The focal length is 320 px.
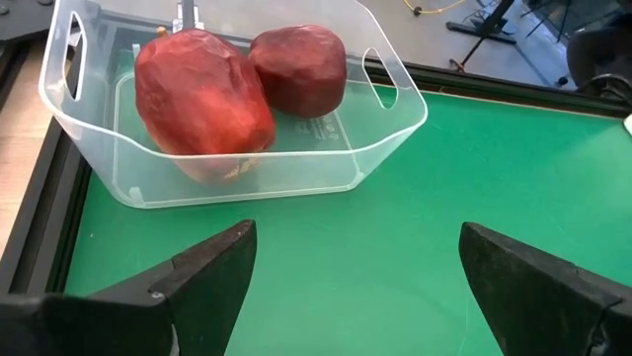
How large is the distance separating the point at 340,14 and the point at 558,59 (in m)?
4.066

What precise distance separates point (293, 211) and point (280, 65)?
0.104 metres

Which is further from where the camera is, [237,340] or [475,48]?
[475,48]

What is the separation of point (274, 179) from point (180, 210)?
0.205 ft

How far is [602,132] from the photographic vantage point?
462 millimetres

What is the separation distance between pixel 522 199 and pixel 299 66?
255mm

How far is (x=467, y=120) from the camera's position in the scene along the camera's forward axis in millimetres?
362

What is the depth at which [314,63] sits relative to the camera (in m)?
0.229

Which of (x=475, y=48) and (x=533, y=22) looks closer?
(x=475, y=48)

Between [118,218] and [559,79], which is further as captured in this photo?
[559,79]

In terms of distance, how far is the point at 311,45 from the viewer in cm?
23.2

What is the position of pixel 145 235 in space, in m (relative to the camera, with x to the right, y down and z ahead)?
(-0.102, 0.032, 0.186)

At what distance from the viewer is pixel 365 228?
23.8 centimetres

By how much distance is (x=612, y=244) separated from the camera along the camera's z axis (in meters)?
0.325

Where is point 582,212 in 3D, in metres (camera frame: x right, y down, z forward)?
(0.282, 0.032, 0.339)

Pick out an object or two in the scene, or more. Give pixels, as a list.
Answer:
- clear basket (389,133)

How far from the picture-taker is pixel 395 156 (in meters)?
0.291

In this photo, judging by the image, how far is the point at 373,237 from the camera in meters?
0.236
